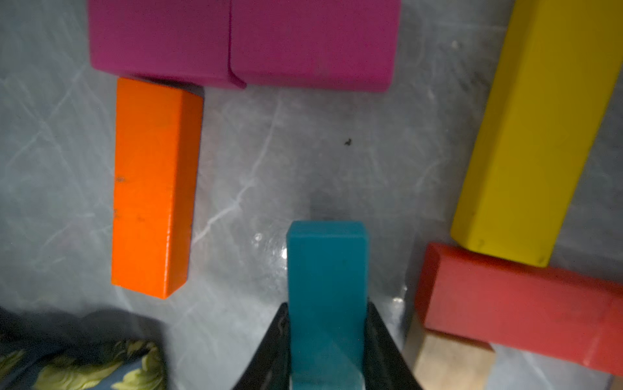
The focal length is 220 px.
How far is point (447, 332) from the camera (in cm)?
9.0
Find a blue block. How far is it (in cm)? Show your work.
Pixel: (327, 247)
Endpoints: (288, 305), (366, 305)
Size in pixels = 366 − 288 = 78 px
Real size ≈ 2.7 cm
Depth = focal length × real size / size in pixels = 220 × 2.7 / 78 = 7.6 cm
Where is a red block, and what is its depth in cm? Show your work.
Pixel: (552, 312)
Endpoints: (516, 347), (535, 268)
Size in pixels = √((535 − 516)² + (347 − 268)²) = 81 px
Real size ≈ 3.0 cm
Depth = focal length × real size / size in pixels = 220 × 3.0 / 81 = 8.1 cm
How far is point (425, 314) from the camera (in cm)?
8.8
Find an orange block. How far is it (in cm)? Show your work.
Pixel: (158, 112)
Endpoints: (142, 292), (161, 85)
Size in pixels = √((161 − 142)² + (292 − 85)²) = 208 px
Real size ≈ 8.6 cm
Depth = focal length × real size / size in pixels = 220 × 8.6 / 208 = 9.1 cm
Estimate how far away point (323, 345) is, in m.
0.079
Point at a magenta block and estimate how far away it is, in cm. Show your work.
Pixel: (316, 44)
Endpoints: (231, 44), (396, 45)
Size in pixels = √((396 − 231)² + (45 − 44)²) = 165 px
Real size ≈ 5.9 cm
Depth = focal length × real size / size in pixels = 220 × 5.9 / 165 = 7.9 cm
